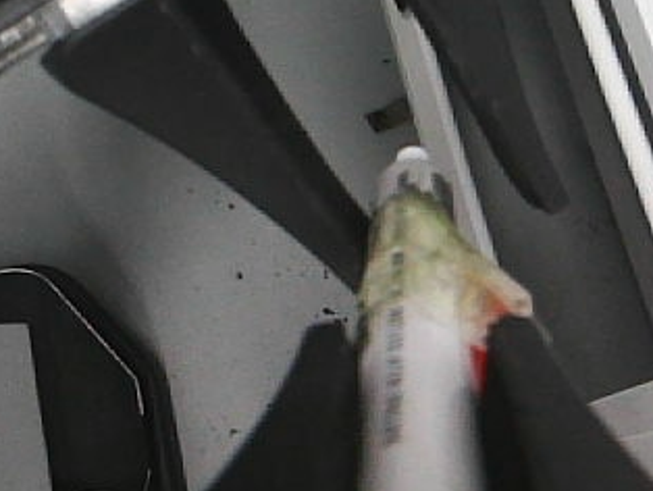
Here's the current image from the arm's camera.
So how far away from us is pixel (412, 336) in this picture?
12.0 centimetres.
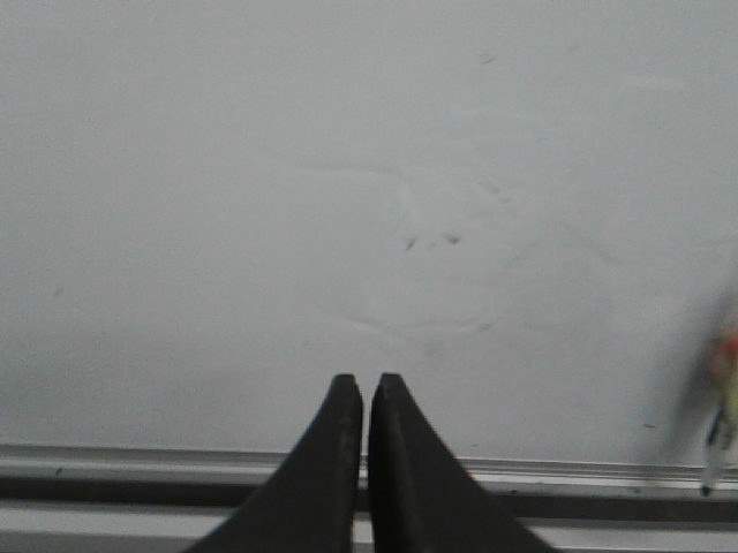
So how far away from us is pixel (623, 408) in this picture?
27.2 centimetres.
